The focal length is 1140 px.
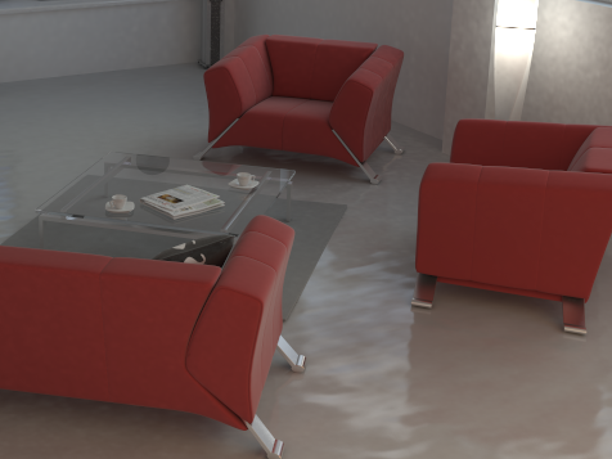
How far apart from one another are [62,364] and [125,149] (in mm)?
3798

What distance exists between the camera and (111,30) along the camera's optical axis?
10.0m

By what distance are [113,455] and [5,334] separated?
2.00ft

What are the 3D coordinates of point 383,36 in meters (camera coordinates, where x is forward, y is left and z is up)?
(8.81, -0.60, 1.49)

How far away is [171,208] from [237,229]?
1.28 ft

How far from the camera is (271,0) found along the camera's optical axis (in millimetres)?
10065

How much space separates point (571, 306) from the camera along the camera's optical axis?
18.3 feet

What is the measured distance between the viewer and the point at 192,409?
14.2 feet

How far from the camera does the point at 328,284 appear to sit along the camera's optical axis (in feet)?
19.4

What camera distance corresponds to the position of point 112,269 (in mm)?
4090

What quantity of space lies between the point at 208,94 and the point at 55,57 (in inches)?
111

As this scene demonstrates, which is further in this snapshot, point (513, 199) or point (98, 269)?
point (513, 199)

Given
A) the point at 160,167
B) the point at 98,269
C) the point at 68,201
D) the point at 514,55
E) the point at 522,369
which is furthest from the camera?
the point at 514,55

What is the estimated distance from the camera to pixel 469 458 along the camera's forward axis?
4.46 metres

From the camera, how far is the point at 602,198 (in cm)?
532

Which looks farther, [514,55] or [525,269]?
[514,55]

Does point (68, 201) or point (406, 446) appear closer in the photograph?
point (406, 446)

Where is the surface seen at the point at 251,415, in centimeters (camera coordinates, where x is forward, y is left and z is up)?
(430, 21, -69)

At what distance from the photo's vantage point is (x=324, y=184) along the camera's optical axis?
7.39 meters

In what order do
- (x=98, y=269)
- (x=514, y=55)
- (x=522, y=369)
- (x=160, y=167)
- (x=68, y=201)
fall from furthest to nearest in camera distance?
(x=514, y=55) > (x=160, y=167) > (x=68, y=201) > (x=522, y=369) > (x=98, y=269)

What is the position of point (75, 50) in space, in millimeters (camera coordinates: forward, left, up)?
(9888, 2040, 1579)

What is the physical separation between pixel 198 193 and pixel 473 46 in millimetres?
2514

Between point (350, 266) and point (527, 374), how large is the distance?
4.32 ft
